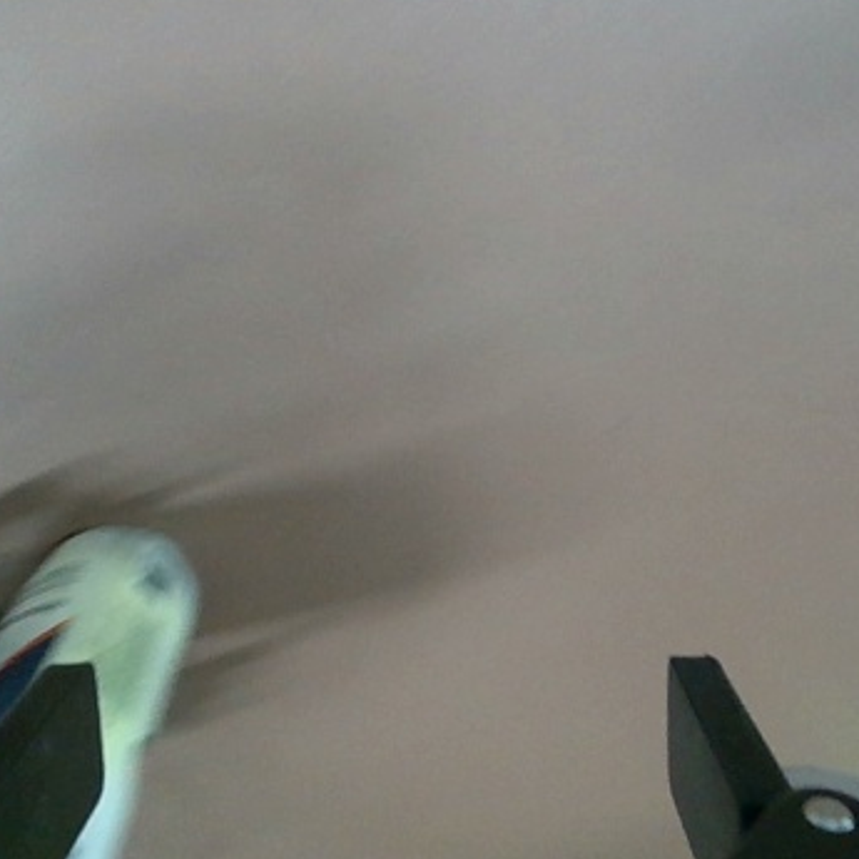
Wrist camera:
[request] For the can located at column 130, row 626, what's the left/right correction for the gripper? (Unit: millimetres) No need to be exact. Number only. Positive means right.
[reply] -118
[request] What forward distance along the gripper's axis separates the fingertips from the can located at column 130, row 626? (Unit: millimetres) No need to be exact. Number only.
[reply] 224
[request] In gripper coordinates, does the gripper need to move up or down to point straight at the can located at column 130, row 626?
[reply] down
